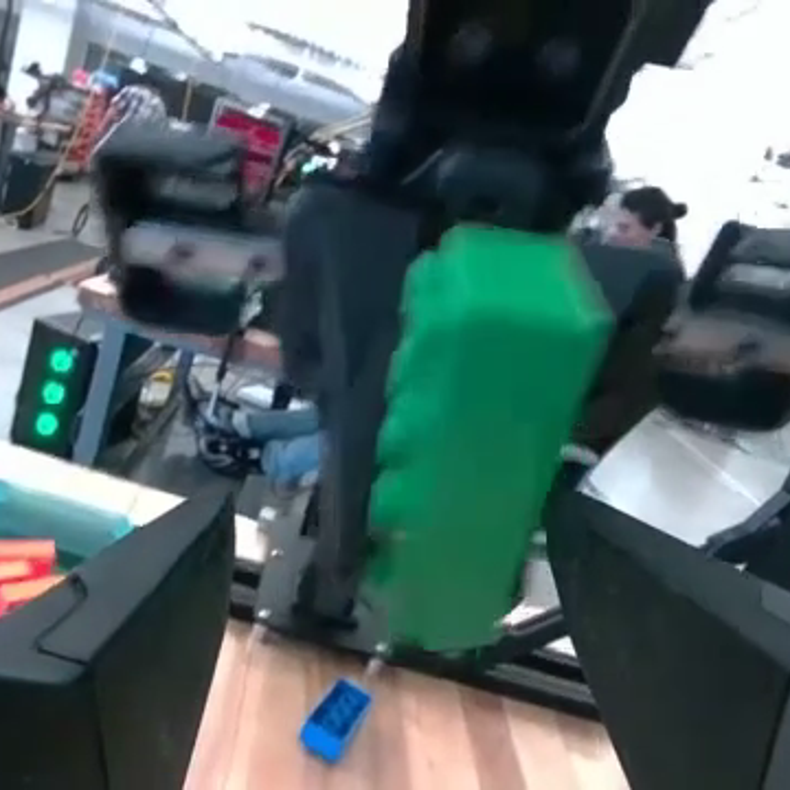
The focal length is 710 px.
Input: Gripper frame: the green block located at (508, 321)'s up/down offset from the tool axis? Give it in centimetres.
Output: up: 3.3
Input: Left of the end effector or right of it, where's the green block located at (508, 321)?
Output: right
